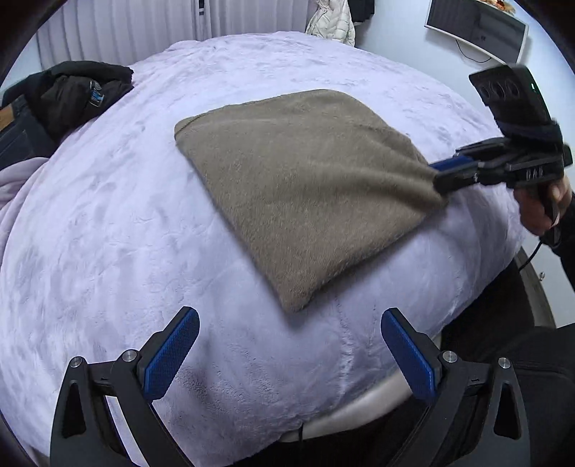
folded tan fleece garment pixel: (306, 187)
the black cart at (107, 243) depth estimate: No black cart in this image.
range to the surface at (116, 186): 19.2 cm.
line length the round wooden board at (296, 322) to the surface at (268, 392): Round wooden board not visible.
Distance (the surface at (130, 153), the lavender bedspread at (107, 234)): 15.4 cm.
